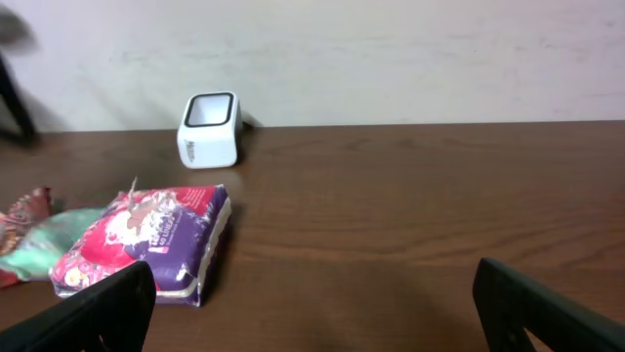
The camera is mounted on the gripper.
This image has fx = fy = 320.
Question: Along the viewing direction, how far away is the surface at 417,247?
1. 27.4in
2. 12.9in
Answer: 2. 12.9in

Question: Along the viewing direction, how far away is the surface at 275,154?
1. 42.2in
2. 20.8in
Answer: 2. 20.8in

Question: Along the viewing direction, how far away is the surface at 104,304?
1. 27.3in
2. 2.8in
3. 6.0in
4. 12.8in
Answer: 2. 2.8in

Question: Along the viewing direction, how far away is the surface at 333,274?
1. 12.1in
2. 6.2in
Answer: 1. 12.1in

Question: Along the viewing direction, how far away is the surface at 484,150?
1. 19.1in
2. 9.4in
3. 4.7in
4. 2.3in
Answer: 1. 19.1in

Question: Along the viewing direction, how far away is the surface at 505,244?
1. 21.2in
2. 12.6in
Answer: 2. 12.6in

